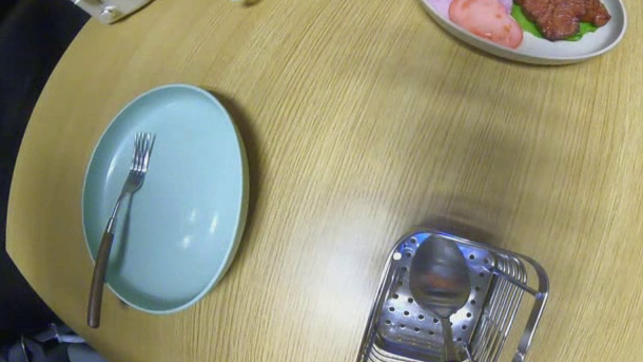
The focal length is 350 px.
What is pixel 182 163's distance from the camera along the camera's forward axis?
0.292m

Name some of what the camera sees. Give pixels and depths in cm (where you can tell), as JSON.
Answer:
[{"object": "light blue plate", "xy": [199, 196], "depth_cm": 28.2}, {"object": "fork", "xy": [135, 178]}, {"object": "spoon", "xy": [441, 281]}, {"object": "wire cutlery holder", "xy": [489, 311]}, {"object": "wooden table", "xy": [353, 112], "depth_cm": 26.5}]

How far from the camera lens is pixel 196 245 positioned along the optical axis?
27.5 centimetres

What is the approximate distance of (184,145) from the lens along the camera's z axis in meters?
0.293

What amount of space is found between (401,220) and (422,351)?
11.2 centimetres

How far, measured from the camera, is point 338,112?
0.268 meters

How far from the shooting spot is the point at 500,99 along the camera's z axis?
0.234 metres

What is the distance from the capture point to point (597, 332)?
0.582 feet

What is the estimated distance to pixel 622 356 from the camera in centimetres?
16.4

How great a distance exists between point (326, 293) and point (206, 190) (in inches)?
5.39

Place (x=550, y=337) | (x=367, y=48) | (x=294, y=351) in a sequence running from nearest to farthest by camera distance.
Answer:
1. (x=550, y=337)
2. (x=294, y=351)
3. (x=367, y=48)

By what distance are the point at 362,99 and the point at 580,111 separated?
0.175 metres

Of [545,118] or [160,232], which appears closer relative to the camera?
[545,118]

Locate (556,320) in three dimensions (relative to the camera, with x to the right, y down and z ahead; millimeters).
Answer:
(167, 118, 191)

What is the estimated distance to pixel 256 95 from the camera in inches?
11.49

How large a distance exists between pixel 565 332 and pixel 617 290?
5.9cm

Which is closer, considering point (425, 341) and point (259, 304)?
point (425, 341)

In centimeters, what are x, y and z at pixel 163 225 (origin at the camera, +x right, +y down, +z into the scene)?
(-14.6, 3.7, 28.9)
